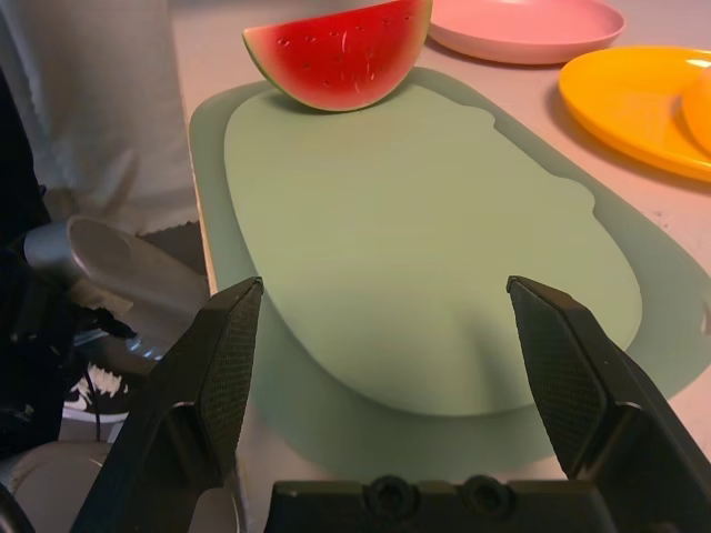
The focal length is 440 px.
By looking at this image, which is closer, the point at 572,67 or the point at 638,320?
the point at 638,320

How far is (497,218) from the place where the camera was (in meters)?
0.240

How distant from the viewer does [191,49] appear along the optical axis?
41.2 cm

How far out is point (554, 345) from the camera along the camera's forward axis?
10.3 cm

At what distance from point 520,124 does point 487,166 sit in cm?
6.1

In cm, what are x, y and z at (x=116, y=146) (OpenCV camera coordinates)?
(-60.7, -31.1, 113.0)

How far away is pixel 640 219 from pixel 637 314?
7.1cm

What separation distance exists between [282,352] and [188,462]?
0.111m

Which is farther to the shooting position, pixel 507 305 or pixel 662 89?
pixel 662 89

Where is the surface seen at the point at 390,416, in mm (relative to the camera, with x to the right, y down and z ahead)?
(16, 58, 167)

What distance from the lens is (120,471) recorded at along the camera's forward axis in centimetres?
6.5

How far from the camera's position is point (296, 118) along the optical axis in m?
0.312

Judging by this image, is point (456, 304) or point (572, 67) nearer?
point (456, 304)

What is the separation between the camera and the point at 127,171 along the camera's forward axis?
118.7 cm

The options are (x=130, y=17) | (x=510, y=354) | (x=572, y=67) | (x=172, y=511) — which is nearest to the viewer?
(x=172, y=511)

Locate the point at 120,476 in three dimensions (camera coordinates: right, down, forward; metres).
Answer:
(-0.034, 0.032, 0.065)

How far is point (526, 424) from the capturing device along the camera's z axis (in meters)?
0.162

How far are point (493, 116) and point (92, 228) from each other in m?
0.389

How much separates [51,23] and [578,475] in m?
1.196

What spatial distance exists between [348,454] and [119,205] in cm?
129.7

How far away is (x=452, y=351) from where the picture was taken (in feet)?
0.607

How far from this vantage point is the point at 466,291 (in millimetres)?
206

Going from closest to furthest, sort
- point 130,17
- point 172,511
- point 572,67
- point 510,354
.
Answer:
point 172,511, point 510,354, point 572,67, point 130,17
